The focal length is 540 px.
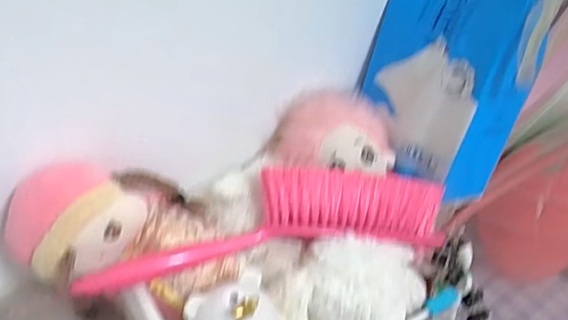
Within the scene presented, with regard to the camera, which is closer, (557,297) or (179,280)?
(179,280)

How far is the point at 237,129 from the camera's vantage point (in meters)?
1.034

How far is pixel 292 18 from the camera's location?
1076mm

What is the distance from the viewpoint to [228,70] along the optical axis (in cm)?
103.0

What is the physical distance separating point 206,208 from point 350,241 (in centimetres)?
16.8

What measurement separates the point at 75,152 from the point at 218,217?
0.417 meters

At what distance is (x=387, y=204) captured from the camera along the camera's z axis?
583 mm

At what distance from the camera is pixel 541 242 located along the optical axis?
91.1 cm

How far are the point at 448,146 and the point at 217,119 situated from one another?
52.8 cm

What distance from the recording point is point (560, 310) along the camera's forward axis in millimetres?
953

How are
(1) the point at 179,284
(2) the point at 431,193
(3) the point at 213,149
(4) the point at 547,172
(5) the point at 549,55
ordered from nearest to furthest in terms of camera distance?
(1) the point at 179,284 → (2) the point at 431,193 → (5) the point at 549,55 → (4) the point at 547,172 → (3) the point at 213,149

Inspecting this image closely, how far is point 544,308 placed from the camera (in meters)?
0.949

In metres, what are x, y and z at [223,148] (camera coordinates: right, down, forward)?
(-0.113, -0.022, 1.019)

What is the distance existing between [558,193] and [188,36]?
2.287 ft

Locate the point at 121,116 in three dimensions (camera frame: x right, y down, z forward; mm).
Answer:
(-282, -76, 947)

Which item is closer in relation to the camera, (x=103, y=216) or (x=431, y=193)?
(x=103, y=216)

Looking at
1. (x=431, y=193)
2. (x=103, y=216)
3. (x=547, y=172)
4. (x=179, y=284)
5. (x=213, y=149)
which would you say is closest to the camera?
(x=103, y=216)

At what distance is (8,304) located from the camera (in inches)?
23.70

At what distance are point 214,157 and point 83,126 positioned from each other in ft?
0.765

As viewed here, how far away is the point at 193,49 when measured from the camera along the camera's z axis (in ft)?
3.328

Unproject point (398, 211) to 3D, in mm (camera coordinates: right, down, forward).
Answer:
(123, 55, 588)

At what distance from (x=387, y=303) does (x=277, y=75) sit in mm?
634
